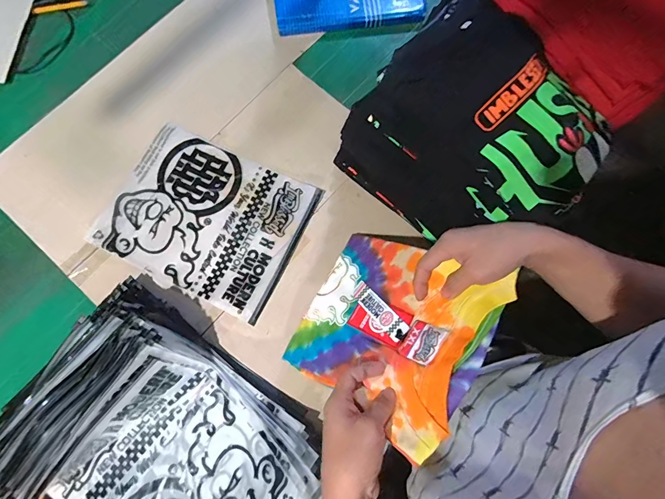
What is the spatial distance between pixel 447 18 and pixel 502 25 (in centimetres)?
8.2

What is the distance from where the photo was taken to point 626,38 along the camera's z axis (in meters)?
0.45

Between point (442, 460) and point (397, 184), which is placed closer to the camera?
point (442, 460)

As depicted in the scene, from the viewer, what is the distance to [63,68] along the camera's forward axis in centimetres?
69.2

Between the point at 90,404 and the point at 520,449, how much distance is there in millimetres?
490

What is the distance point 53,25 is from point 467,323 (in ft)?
2.94

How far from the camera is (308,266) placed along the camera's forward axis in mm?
596

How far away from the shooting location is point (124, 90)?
702 millimetres

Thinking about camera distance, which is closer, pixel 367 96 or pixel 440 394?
pixel 440 394

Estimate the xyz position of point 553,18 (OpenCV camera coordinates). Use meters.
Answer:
(0.278, -0.290, 0.460)

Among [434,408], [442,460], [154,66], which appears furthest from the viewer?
[154,66]

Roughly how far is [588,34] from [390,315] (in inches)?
17.06

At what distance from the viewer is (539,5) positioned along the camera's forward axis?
45.4cm

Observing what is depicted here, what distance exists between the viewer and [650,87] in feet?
1.56

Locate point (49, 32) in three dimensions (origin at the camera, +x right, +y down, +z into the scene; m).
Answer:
(-0.536, -0.410, 0.691)

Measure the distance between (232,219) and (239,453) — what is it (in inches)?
13.81

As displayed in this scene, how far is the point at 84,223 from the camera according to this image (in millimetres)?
637

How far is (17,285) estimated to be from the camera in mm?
635

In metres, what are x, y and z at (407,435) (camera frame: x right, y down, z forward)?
(0.073, 0.183, 0.358)

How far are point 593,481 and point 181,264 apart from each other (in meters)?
0.57

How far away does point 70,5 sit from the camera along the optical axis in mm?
702

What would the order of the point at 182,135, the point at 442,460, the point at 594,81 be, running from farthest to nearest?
the point at 182,135 > the point at 594,81 > the point at 442,460
